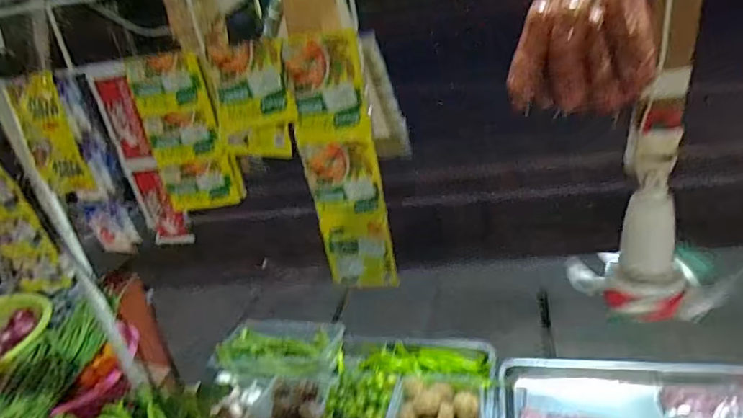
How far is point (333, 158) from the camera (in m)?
0.59
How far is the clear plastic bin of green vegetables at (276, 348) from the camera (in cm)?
108.9
